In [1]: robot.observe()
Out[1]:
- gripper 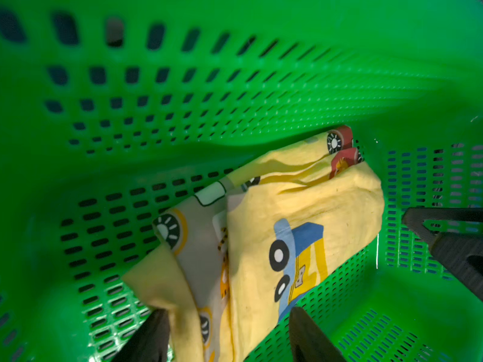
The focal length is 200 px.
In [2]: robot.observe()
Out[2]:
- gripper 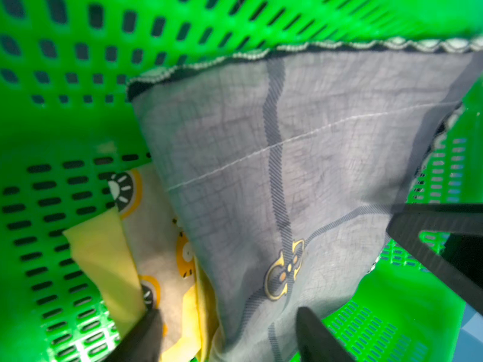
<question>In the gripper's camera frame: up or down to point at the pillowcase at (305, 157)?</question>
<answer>Up</answer>
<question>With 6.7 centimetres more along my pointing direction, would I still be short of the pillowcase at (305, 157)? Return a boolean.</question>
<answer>False</answer>
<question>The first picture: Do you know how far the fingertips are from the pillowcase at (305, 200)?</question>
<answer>8.5 centimetres</answer>
